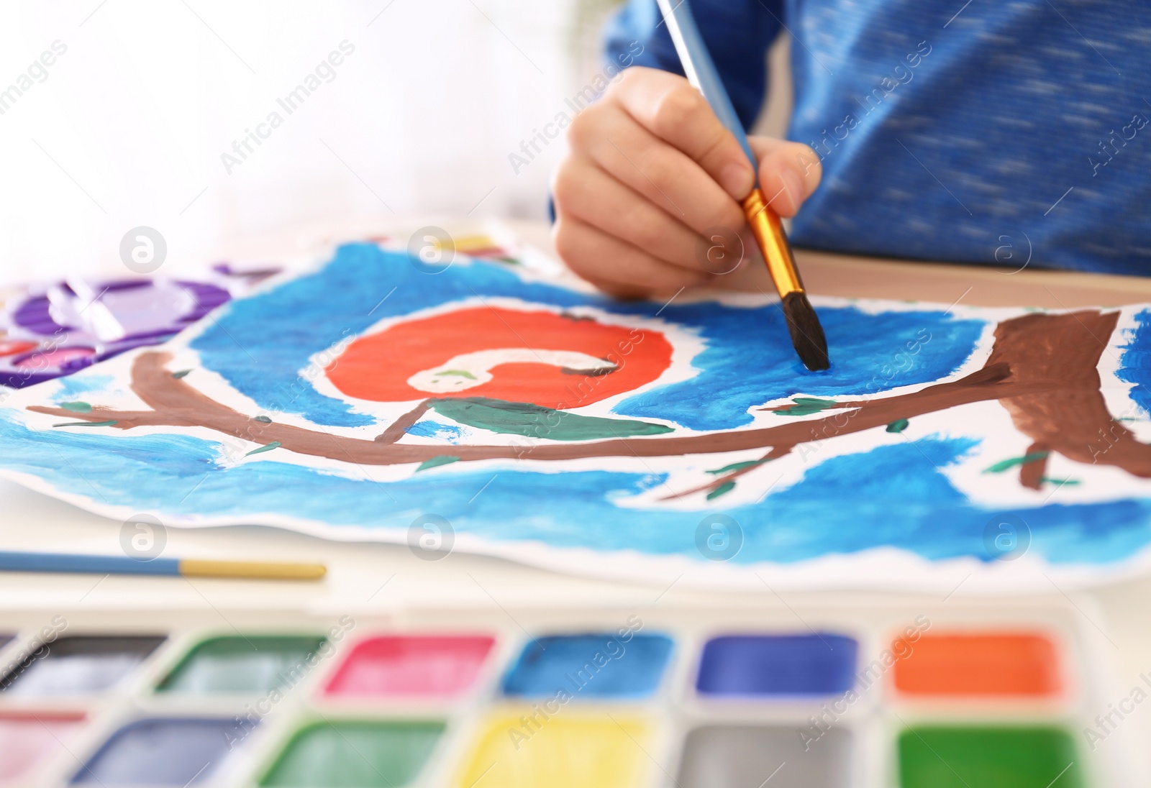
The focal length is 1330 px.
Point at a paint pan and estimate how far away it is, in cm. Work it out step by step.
Position in the image: (244, 664)
Opposite edges: (157, 687), (326, 644)
Apparent size = √((326 - 157)² + (687 - 644)²) = 174 px
Real size ≈ 2.9 cm
Distance from the camera = focal length · real size / apparent size = 1330 · 2.9 / 174 = 22.2 cm
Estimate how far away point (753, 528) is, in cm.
23.7
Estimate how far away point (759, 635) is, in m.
0.22
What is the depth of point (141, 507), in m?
0.26
